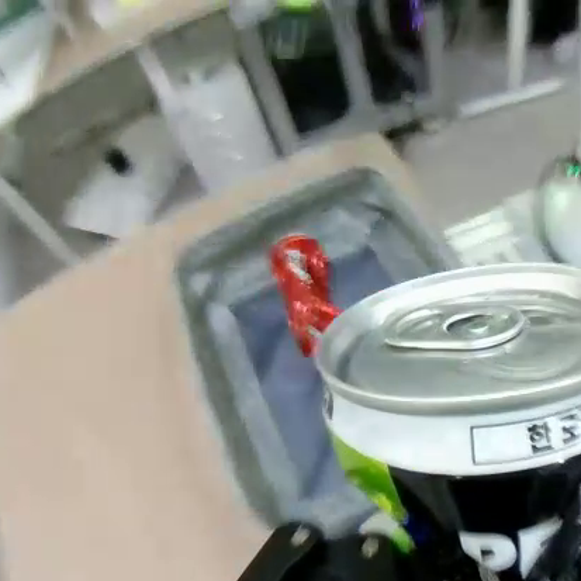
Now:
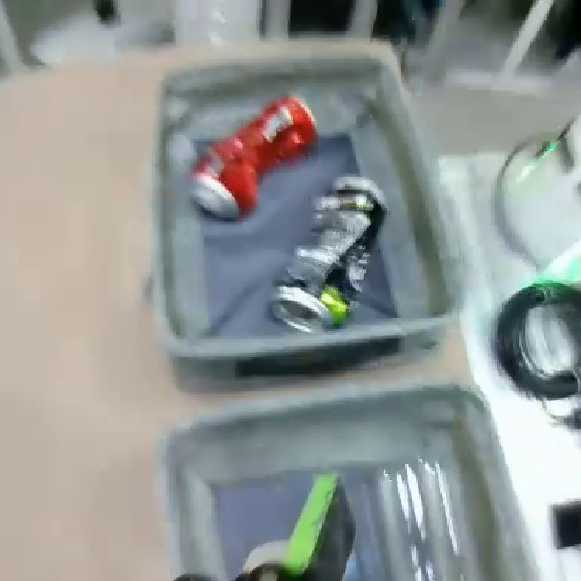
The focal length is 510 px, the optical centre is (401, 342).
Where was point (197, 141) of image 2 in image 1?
[234, 304]
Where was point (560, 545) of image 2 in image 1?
out of view
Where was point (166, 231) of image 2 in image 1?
[227, 414]
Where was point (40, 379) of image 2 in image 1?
[161, 571]
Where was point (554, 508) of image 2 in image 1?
out of view
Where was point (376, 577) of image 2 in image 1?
out of view
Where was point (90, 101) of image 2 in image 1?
[121, 294]
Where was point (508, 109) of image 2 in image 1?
[531, 118]
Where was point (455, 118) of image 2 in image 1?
[485, 148]
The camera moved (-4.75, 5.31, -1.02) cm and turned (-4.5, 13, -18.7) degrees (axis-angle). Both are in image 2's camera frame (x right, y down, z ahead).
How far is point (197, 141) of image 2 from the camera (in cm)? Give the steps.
Match in image 1: (234, 304)
Lens distortion: too large to triangulate
Estimated depth ≈ 44.5 cm
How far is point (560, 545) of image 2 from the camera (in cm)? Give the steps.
Match in image 1: out of view, so can't triangulate
Estimated depth ≈ 56.9 cm
